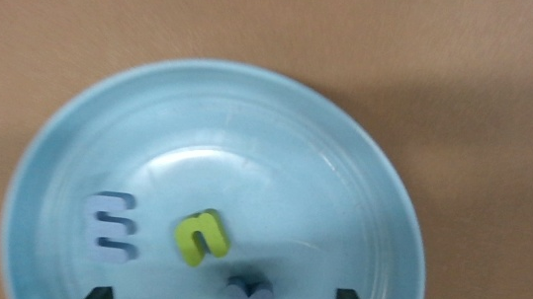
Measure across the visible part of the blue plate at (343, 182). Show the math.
Real size ≈ 19.2 cm
Edges: (1, 229), (418, 229)
Apparent size = 418 - 1 = 417 px
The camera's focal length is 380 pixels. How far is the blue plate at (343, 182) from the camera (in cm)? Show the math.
Distance from the camera = focal length × real size / apparent size = 380 × 19.2 / 417 = 17.5 cm
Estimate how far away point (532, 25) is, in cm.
16.8
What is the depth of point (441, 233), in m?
0.19
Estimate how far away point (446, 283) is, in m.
0.19
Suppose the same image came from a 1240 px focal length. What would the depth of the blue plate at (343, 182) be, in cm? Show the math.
Distance from the camera = focal length × real size / apparent size = 1240 × 19.2 / 417 = 57.1 cm
